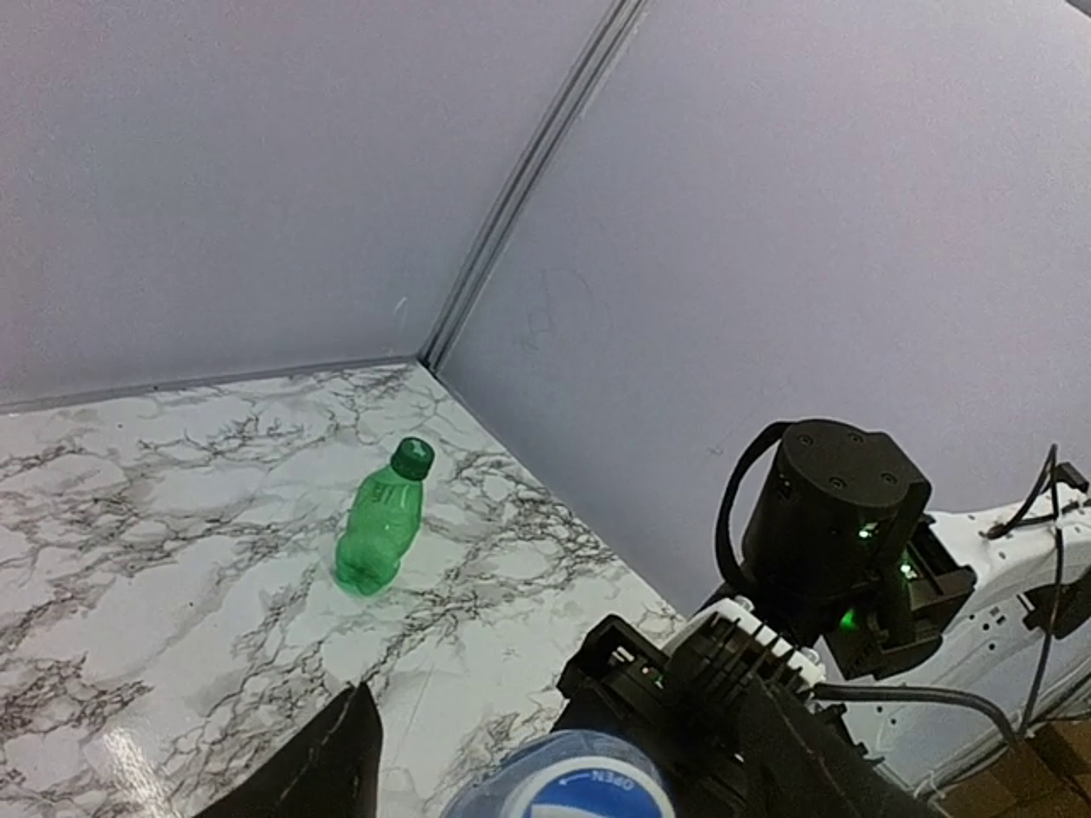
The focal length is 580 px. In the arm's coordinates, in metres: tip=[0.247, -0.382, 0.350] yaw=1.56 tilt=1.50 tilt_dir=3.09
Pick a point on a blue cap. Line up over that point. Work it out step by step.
Blue cap: pixel (573, 788)
Where the gripper would land: below the image
Gap right in the image: about 0.022 m
Gap up in the image: about 0.003 m
Image right, in the arm's axes = (cos(yaw), sin(yaw)) = (cos(1.56), sin(1.56)) = (0.011, 1.000)
Image up, in the arm's axes = (-sin(yaw), cos(yaw)) = (-1.000, 0.011)
Move = gap right * image right + gap up * image up = 0.022 * (0.011, 1.000) + 0.003 * (-1.000, 0.011) = (-0.003, 0.022) m
Goal = tip + move = (0.247, -0.382) + (-0.003, 0.022) = (0.244, -0.360) m
Distance to move = sqrt((-0.003)^2 + 0.022^2) = 0.022 m
Lined up before moving (within 0.02 m)? 0.022 >= 0.02, so no
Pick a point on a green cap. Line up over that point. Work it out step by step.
Green cap: pixel (413, 455)
Where the gripper would land: below the image
Gap right in the image: about -0.026 m
Gap up in the image: about 0.305 m
Image right, in the arm's axes = (cos(yaw), sin(yaw)) = (cos(1.56), sin(1.56)) = (0.011, 1.000)
Image up, in the arm's axes = (-sin(yaw), cos(yaw)) = (-1.000, 0.011)
Move = gap right * image right + gap up * image up = -0.026 * (0.011, 1.000) + 0.305 * (-1.000, 0.011) = (-0.305, -0.023) m
Goal = tip + move = (0.247, -0.382) + (-0.305, -0.023) = (-0.058, -0.405) m
Distance to move = sqrt((-0.305)^2 + (-0.023)^2) = 0.306 m
Lined up before moving (within 0.02 m)? 0.306 >= 0.02, so no
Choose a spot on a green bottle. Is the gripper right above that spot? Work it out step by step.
Green bottle: pixel (377, 532)
Where the gripper would land: below the image
Gap right in the image: about -0.027 m
Gap up in the image: about 0.294 m
Image right, in the arm's axes = (cos(yaw), sin(yaw)) = (cos(1.56), sin(1.56)) = (0.011, 1.000)
Image up, in the arm's axes = (-sin(yaw), cos(yaw)) = (-1.000, 0.011)
Move = gap right * image right + gap up * image up = -0.027 * (0.011, 1.000) + 0.294 * (-1.000, 0.011) = (-0.294, -0.024) m
Goal = tip + move = (0.247, -0.382) + (-0.294, -0.024) = (-0.047, -0.406) m
Distance to move = sqrt((-0.294)^2 + (-0.024)^2) = 0.295 m
Lined up (within 0.02 m)? 0.295 >= 0.02, so no
